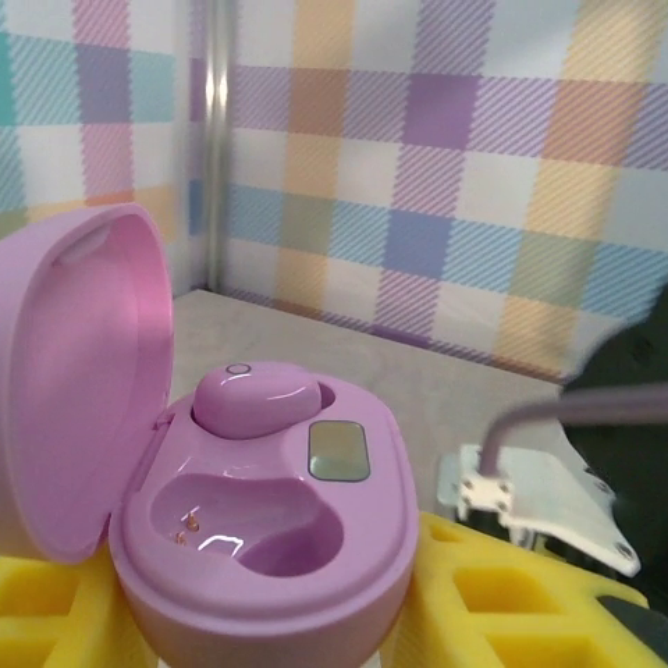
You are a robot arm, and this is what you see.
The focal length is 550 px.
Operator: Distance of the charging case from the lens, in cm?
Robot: 7.1 cm.
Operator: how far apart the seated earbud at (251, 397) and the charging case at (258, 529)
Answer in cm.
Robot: Best guess: 2.0 cm.
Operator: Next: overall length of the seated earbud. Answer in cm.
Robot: 2.0 cm or so.
